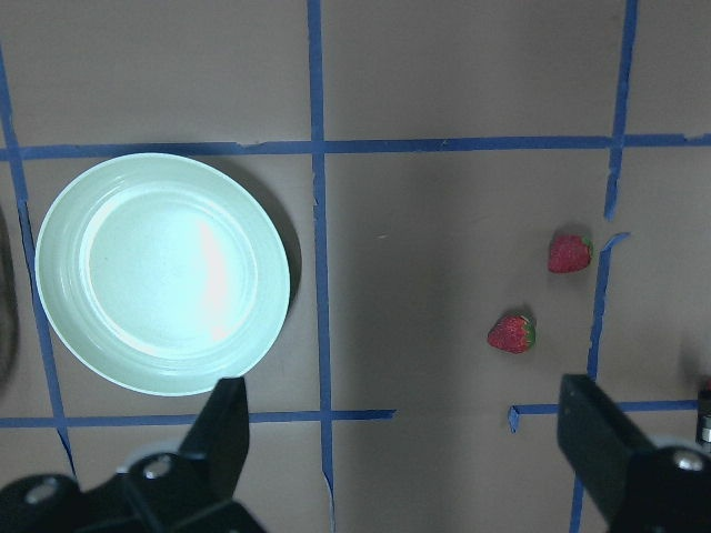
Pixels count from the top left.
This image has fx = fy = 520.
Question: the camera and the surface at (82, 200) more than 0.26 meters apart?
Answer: yep

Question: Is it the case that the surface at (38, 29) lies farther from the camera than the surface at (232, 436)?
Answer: yep

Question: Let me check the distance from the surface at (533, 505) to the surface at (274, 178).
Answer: Close to 0.393 meters.

